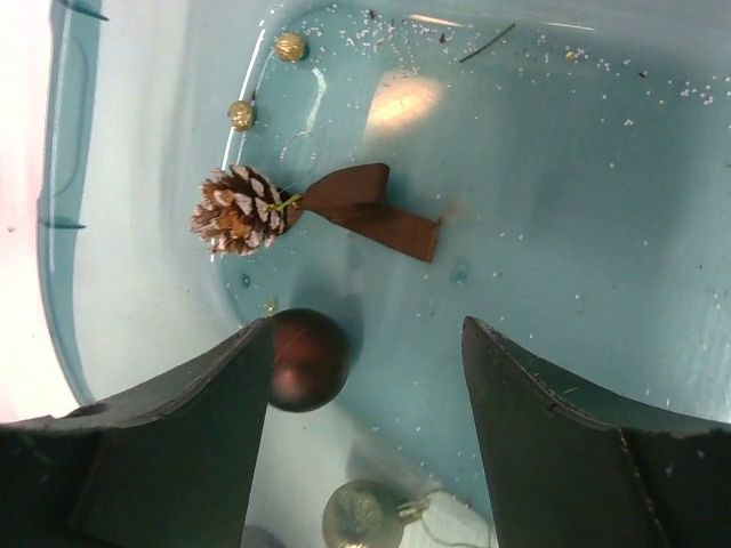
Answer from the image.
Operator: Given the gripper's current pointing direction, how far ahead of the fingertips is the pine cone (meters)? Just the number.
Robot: 0.073
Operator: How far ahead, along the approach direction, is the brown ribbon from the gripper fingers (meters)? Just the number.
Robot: 0.062
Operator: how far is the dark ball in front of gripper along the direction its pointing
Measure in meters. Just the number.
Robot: 0.011
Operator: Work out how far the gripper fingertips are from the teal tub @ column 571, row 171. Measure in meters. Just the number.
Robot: 0.090
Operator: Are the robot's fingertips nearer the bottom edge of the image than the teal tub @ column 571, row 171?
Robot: yes
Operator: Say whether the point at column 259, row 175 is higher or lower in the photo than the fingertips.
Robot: higher
